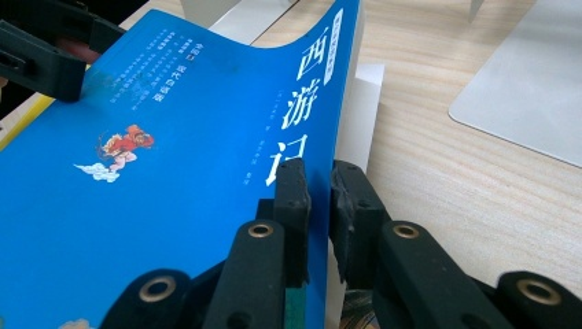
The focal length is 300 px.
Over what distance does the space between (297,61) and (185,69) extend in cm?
7.0

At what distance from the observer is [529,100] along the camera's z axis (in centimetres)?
17.0

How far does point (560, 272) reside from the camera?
0.413 ft

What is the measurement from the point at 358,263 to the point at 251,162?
8.6 cm

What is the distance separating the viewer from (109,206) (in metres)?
0.121

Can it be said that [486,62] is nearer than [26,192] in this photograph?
No

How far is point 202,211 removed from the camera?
132 millimetres

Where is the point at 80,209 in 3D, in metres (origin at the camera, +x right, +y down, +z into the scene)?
(-0.082, 0.017, 0.116)

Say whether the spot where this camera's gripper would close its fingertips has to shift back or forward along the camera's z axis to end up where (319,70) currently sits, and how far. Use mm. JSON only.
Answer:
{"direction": "forward", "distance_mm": 25}

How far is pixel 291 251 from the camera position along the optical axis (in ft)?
0.248

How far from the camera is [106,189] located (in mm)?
126

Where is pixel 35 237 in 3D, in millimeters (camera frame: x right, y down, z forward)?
(-89, 25, 104)

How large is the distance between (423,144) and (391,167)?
2.4 centimetres

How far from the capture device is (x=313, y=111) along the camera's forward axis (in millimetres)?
124

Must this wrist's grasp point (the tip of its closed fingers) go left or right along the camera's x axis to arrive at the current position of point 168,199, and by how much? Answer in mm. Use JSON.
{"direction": "left", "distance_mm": 64}

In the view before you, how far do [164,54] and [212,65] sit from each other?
3.0 centimetres

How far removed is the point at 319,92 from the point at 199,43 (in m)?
0.113

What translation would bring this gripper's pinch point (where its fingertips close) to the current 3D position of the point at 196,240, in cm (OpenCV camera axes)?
(-4.7, 2.3, 1.0)

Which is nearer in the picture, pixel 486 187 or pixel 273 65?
pixel 486 187

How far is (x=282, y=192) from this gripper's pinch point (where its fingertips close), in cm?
3.7

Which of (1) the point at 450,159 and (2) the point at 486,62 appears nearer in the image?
(1) the point at 450,159

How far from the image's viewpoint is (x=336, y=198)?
0.084 m

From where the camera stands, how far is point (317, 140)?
10.8cm

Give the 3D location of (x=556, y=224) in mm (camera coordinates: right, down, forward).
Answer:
(122, 27, 135)

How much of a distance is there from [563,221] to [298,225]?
0.138 m

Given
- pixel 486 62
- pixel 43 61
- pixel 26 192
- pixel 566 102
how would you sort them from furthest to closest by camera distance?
pixel 486 62, pixel 566 102, pixel 43 61, pixel 26 192

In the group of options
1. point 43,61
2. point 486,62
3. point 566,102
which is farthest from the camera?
point 486,62
